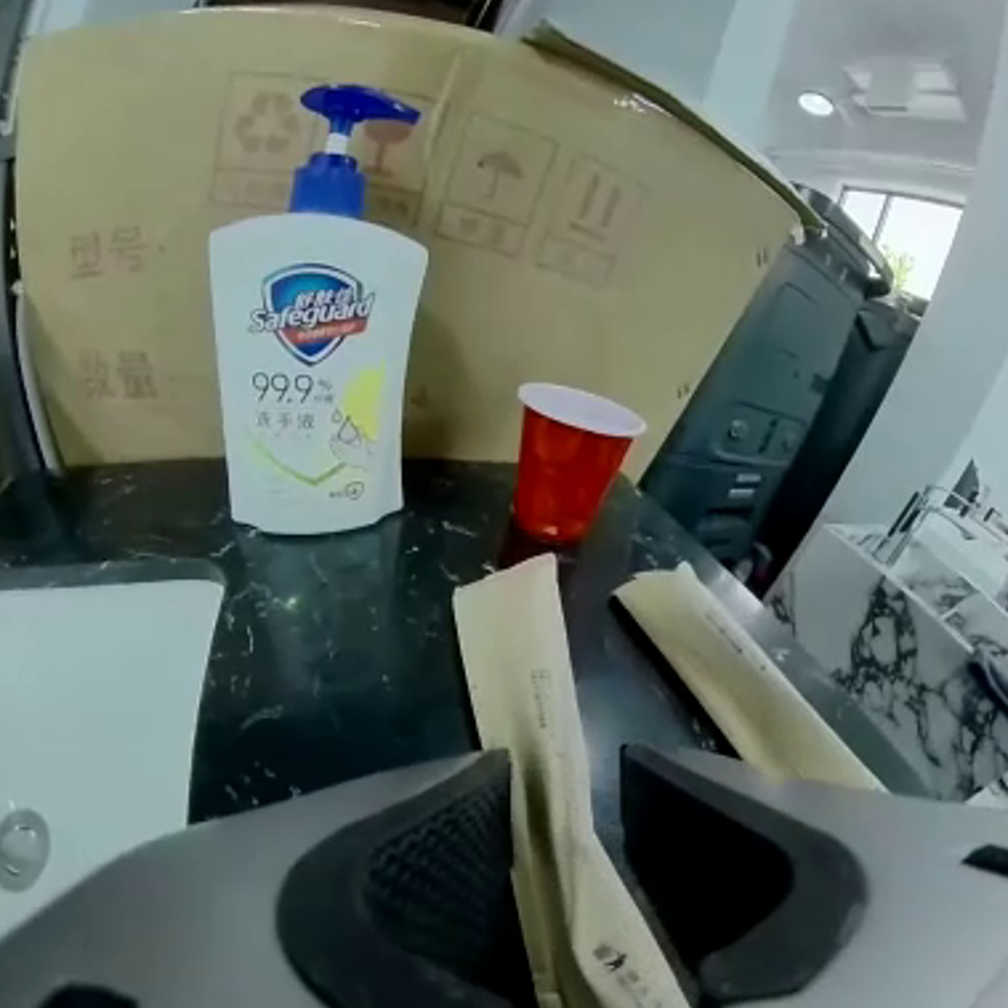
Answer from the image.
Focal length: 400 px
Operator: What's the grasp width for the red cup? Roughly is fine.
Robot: 0.06 metres
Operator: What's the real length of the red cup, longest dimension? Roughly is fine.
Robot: 0.09 metres
